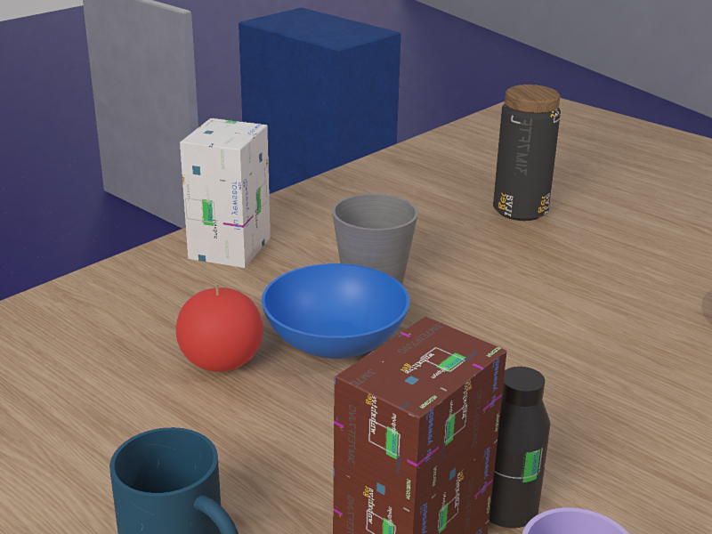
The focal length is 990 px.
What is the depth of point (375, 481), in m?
0.619
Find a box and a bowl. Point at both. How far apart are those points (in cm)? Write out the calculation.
Box: pixel (226, 191), depth ≈ 102.4 cm
Bowl: pixel (335, 309), depth ≈ 97.3 cm
Gap in the image plane ≈ 16.5 cm
Depth gap = 102.4 - 97.3 = 5.1 cm
Straight-line distance = √(gap in the image plane² + depth gap²) = √(16.5² + 5.1²) = 17.3 cm
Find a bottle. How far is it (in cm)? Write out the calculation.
Pixel: (520, 449)
Opposite edges: (496, 445), (546, 450)
Size in the image = √((546 - 496)² + (450 - 445)²) = 50 px
Real size ≈ 3.6 cm
Depth = focal length · real size / size in the image = 990 · 3.6 / 50 = 71.3 cm
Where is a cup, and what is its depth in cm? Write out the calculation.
Pixel: (376, 243)
Opposite edges: (334, 226), (410, 242)
Size in the image = √((410 - 334)² + (242 - 226)²) = 78 px
Real size ≈ 7.7 cm
Depth = focal length · real size / size in the image = 990 · 7.7 / 78 = 97.7 cm
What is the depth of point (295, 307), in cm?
96.0
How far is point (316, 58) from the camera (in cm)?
248.2
